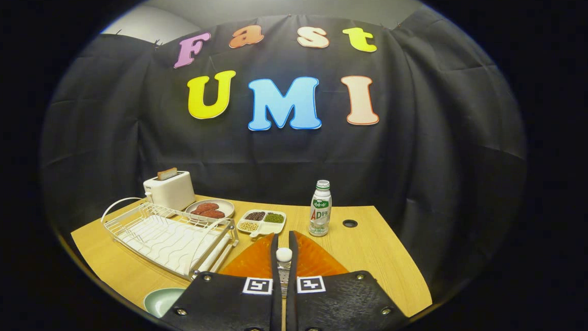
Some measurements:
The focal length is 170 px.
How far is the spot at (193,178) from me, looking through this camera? 82.9 cm
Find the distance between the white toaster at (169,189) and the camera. 50.1 cm
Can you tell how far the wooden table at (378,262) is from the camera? 32.7 cm
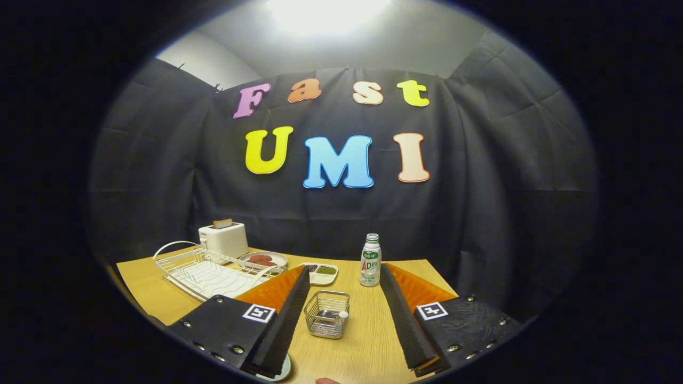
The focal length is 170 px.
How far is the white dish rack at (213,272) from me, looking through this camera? 42.2 cm
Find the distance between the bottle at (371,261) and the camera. 48.6 cm
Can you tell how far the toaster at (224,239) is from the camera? 54.3 cm
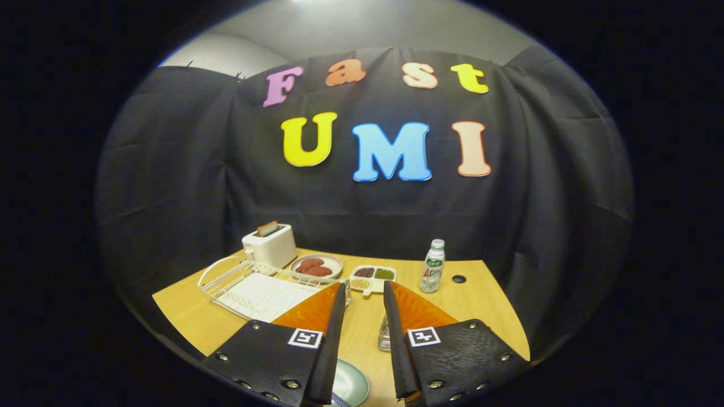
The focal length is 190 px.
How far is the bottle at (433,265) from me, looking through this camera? 49.0 cm
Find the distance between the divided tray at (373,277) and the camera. 61.3 cm
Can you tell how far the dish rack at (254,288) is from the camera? 47.1 cm
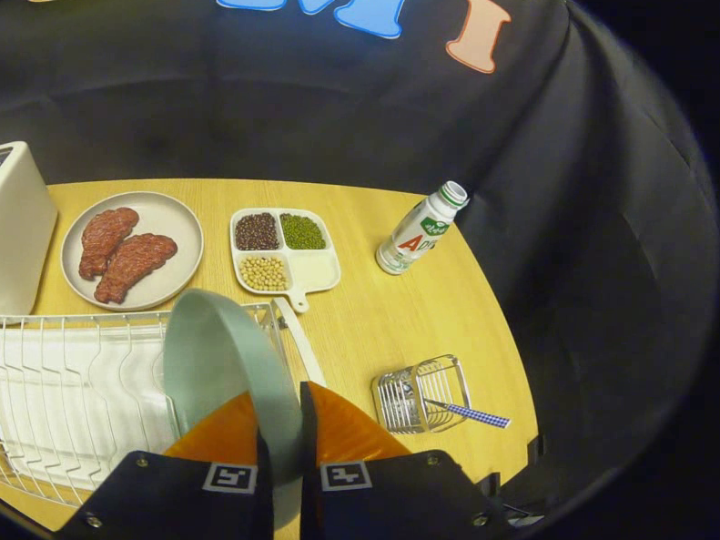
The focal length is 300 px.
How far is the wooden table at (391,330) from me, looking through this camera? 45.1 cm
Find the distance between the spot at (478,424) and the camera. 40.8 cm
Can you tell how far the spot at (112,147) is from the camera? 36.5 cm
